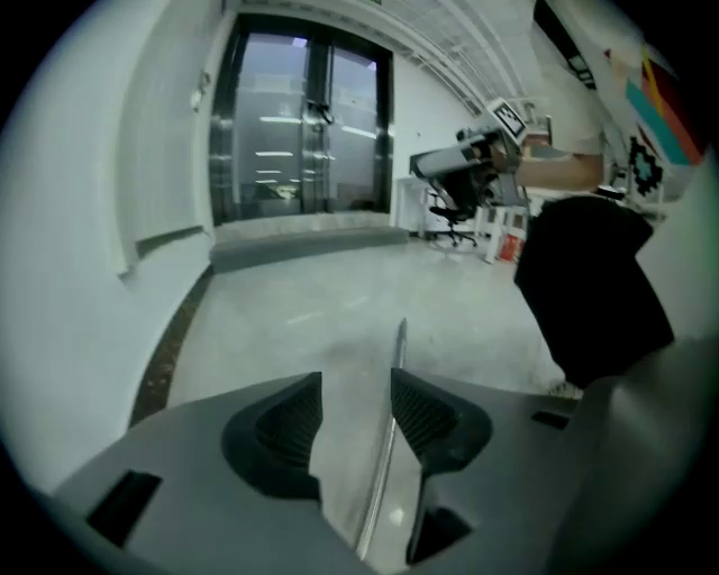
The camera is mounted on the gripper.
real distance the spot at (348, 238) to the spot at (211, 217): 1.3 metres
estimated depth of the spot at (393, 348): 0.5 metres
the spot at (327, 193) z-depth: 1.8 metres
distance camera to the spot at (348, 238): 1.5 metres
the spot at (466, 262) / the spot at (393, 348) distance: 1.3 metres
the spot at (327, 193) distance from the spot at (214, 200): 1.2 metres
